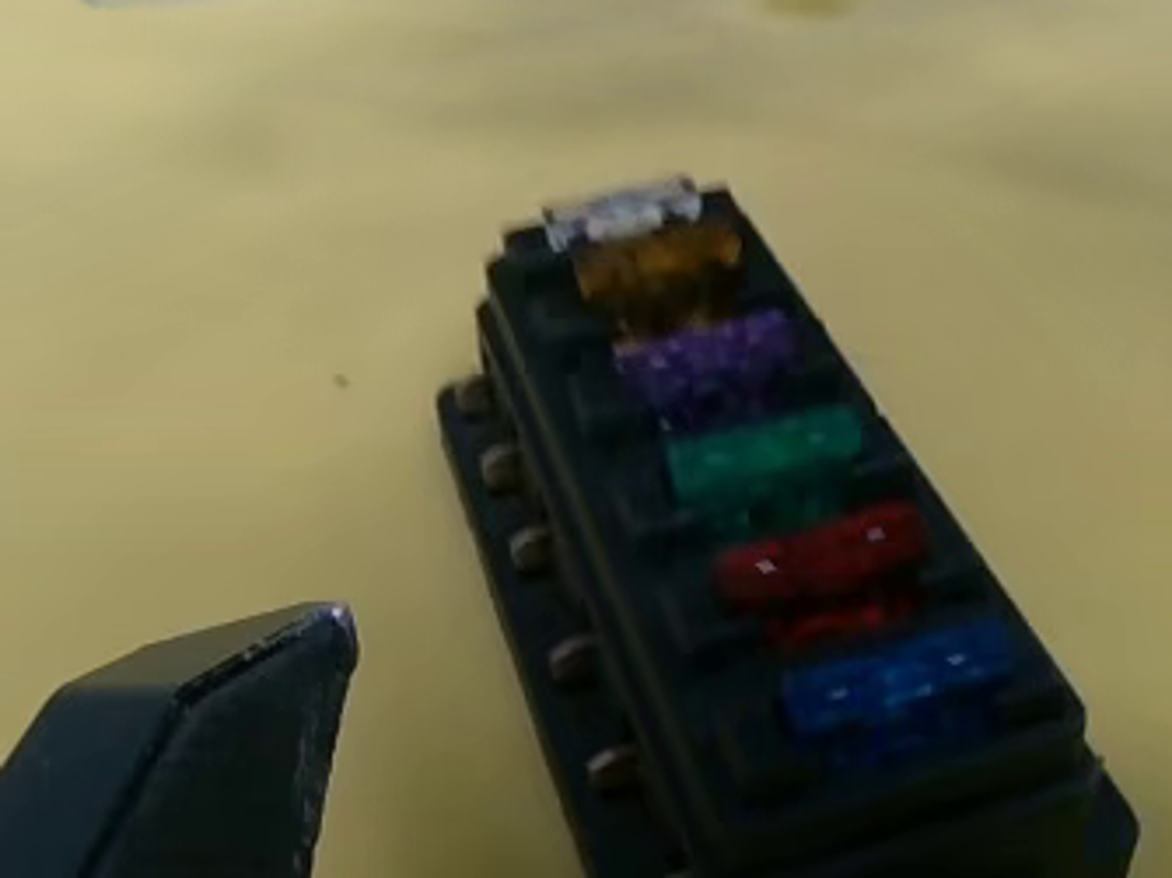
In this picture, the purple fuse near 711,376 is positioned, with respect to the blue fuse near 897,701, to the left.
In image terms, the vertical direction the blue fuse near 897,701 must move to reach the purple fuse near 711,376 is up.
